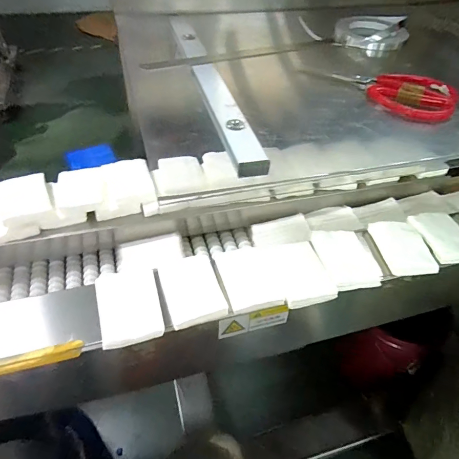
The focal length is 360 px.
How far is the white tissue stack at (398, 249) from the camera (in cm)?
56.7
